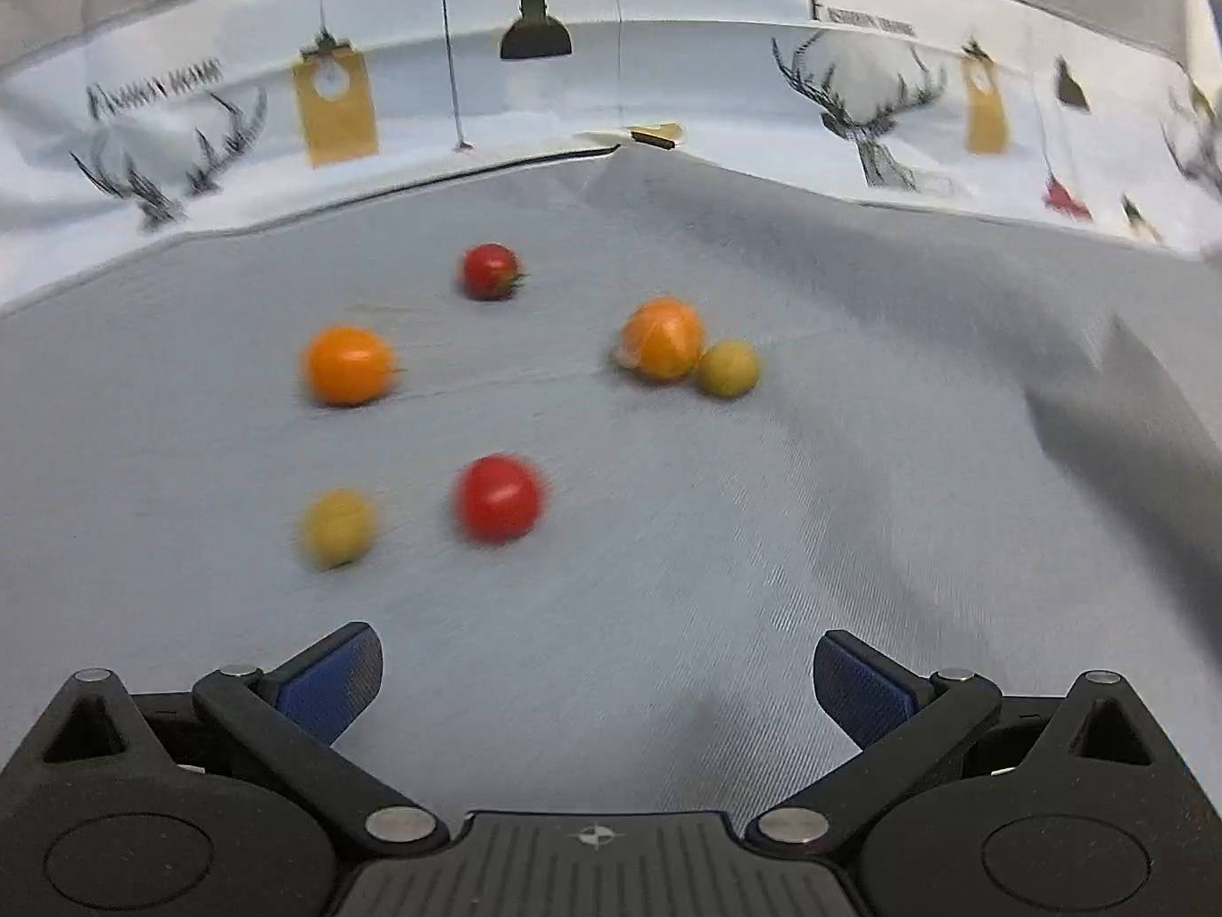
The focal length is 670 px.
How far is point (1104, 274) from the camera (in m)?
0.443
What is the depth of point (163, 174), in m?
0.432
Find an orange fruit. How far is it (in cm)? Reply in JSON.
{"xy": [347, 365], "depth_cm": 26.7}
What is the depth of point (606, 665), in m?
0.193
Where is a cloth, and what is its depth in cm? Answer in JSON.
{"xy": [784, 546], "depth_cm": 22.9}
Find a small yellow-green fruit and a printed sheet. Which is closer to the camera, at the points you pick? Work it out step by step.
Small yellow-green fruit: pixel (728, 367), depth ≈ 28.6 cm
Printed sheet: pixel (606, 82), depth ≈ 48.0 cm
Comparison: 28.6 < 48.0
Closer: small yellow-green fruit
